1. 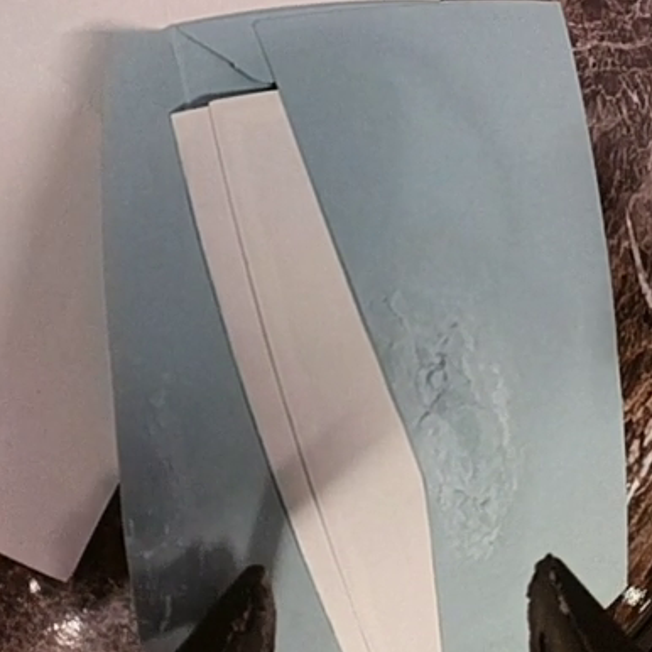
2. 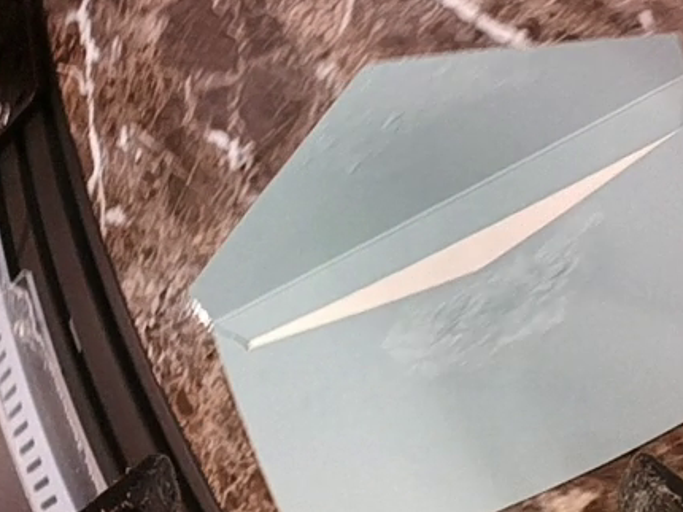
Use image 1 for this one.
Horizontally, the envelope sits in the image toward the right.
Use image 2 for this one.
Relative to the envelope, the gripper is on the left.
